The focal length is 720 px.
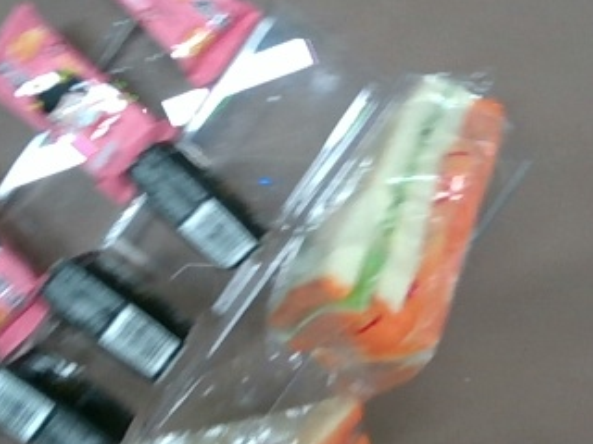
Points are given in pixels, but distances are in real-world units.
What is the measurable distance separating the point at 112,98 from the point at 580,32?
0.321 m

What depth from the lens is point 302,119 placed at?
19.40 inches

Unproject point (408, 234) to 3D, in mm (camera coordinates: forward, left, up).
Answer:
(262, -41, -4)

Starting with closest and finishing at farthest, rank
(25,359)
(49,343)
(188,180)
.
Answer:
(188,180) < (25,359) < (49,343)

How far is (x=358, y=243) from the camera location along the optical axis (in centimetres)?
24.9

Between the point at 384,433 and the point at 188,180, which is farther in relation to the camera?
the point at 384,433

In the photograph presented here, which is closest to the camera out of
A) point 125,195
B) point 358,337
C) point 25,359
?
point 358,337

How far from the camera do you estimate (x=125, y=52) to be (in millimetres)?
487

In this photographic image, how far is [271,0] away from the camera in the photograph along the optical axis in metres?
0.488

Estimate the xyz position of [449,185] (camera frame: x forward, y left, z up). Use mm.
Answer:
(289, -62, 15)

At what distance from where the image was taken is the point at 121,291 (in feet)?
1.181

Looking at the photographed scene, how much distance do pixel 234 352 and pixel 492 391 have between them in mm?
186

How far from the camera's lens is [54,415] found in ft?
1.170

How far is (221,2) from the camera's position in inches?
16.73

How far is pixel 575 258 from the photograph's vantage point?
50.1cm

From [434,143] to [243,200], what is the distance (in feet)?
0.710

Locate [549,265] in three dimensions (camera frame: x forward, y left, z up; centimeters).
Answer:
(50.1, -18.0, -3.1)

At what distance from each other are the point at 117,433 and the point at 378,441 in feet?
0.682

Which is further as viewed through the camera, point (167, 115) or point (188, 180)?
point (167, 115)

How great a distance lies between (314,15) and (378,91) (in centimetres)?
6.8

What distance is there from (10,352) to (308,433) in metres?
0.227

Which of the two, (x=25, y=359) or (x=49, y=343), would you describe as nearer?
(x=25, y=359)

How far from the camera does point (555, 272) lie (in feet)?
1.645
